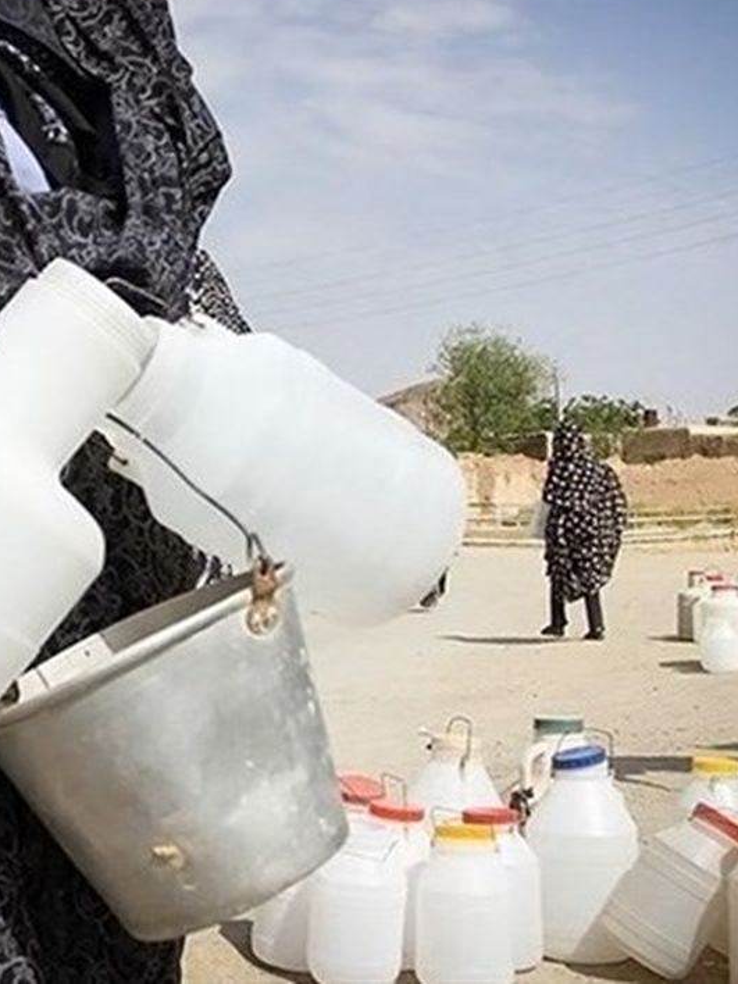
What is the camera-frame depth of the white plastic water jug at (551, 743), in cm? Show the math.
Edges: (581, 717), (515, 791)
Real span across the line of sight ~ 23.6 cm
Span in pixels = sqrt((581 - 515)**2 + (791 - 717)**2) = 99 px
Focal length ~ 1650 px
Depth = focal length * real span / span in pixels = 1650 * 23.6 / 99 = 393.3 cm
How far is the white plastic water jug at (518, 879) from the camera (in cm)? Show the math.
Edges: (488, 806), (542, 963)
Real span across the line of sight ~ 32.4 cm
Span in pixels = sqrt((542 - 488)**2 + (963 - 806)**2) = 166 px
Depth = focal length * real span / span in pixels = 1650 * 32.4 / 166 = 322.0 cm
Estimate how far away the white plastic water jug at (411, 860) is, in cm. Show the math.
Edges: (376, 799), (411, 972)
Real span across the line of sight ~ 34.6 cm
Span in pixels = sqrt((411 - 376)**2 + (972 - 799)**2) = 177 px
Depth = focal length * real span / span in pixels = 1650 * 34.6 / 177 = 322.5 cm
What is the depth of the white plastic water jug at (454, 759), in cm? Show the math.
Edges: (454, 715), (454, 815)
Real span across the line of sight ~ 22.5 cm
Span in pixels = 815 - 715 = 100 px
Depth = focal length * real span / span in pixels = 1650 * 22.5 / 100 = 371.2 cm
